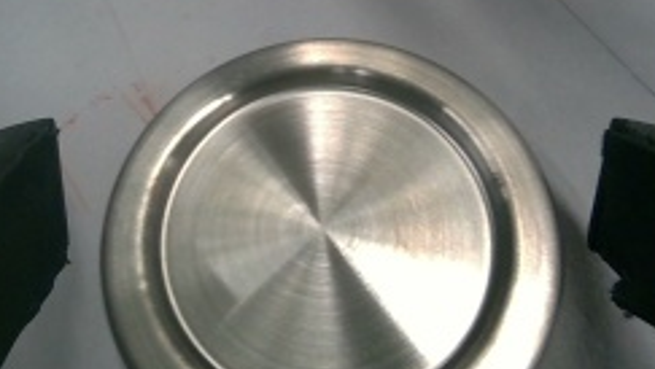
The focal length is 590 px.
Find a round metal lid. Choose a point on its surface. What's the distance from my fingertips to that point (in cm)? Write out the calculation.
Where the fingertips would meet: pixel (320, 144), depth ≈ 11.2 cm
Round metal lid: pixel (332, 238), depth ≈ 9.3 cm
Forward = object depth − fingertip depth = 9.3 − 11.2 = -1.9 cm
Right of the fingertips ≈ 0.0 cm
Down from the fingertips ≈ 1.4 cm
Straight-line distance = √(forward² + right² + down²) = √((-1.9)² + 0.0² + 1.4²) = 2.4 cm
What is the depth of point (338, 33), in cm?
13.4
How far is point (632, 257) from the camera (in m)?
0.08
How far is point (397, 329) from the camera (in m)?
0.08
